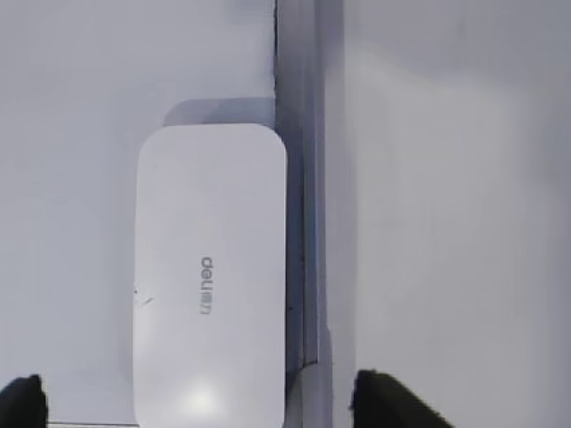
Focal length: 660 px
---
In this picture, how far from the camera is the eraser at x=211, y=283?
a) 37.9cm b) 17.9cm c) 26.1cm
c
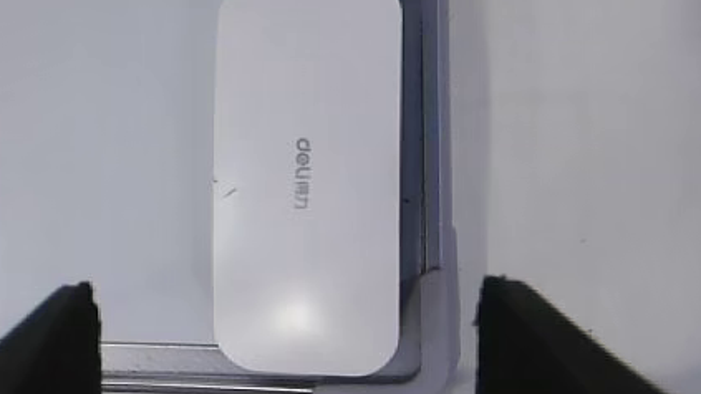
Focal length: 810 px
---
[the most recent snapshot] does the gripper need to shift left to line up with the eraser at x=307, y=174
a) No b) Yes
a
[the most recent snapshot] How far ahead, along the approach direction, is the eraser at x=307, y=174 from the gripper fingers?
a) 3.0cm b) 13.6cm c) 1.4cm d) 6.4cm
b
